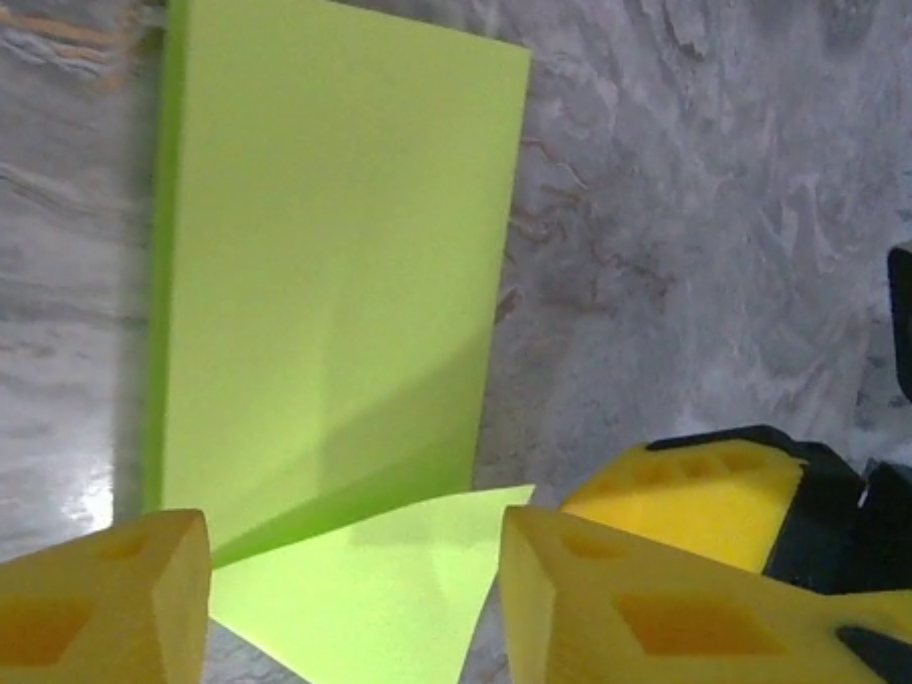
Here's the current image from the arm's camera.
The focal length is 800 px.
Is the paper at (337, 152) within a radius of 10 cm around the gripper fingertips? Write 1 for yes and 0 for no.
1
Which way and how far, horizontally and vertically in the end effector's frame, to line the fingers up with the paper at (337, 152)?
left 0.3 cm, then up 2.5 cm
